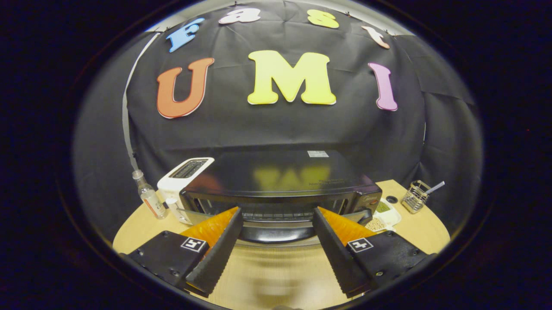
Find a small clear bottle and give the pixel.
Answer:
(148, 198)

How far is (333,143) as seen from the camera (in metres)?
0.533

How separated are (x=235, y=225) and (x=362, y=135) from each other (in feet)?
1.998

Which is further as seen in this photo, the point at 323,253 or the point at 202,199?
the point at 323,253

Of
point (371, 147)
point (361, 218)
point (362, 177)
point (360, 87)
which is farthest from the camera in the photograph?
point (371, 147)

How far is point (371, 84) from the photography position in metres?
0.450

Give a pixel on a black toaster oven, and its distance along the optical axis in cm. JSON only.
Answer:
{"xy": [280, 172], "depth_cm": 24.8}

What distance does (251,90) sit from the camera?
0.471m

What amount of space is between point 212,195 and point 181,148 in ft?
1.543

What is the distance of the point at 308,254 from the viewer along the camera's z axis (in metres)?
0.232

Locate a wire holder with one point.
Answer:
[415,197]

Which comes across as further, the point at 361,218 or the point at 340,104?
the point at 340,104

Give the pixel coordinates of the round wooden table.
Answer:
(267, 275)

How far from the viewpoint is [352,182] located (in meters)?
0.200

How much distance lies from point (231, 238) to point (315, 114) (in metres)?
0.525

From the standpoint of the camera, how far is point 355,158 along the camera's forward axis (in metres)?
0.557

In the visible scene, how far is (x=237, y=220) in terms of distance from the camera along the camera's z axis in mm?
123

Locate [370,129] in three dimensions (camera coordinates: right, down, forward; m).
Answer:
(0.409, -0.141, 0.521)

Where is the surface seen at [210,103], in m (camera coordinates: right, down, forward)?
(-0.278, -0.247, 0.463)

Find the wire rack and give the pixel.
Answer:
[276, 214]

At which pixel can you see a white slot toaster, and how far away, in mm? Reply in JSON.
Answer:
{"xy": [183, 178], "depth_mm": 282}

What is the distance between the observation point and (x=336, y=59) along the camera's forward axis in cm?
42.8

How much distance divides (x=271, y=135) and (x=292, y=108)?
14.5 centimetres
